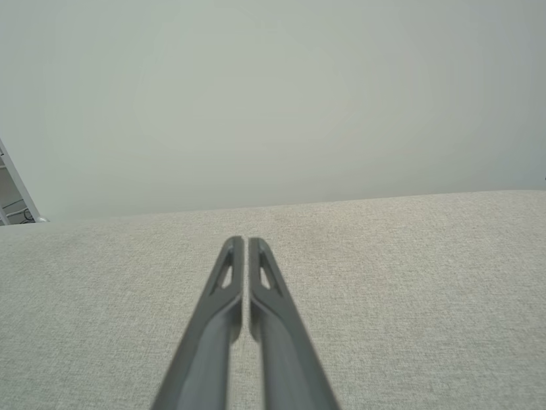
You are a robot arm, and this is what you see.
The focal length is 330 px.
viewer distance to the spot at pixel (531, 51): 54 centimetres
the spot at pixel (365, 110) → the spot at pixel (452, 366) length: 47 centimetres
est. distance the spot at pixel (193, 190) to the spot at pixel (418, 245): 50 centimetres
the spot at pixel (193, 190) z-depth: 71 centimetres
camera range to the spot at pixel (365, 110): 60 centimetres
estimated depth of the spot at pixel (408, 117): 60 centimetres
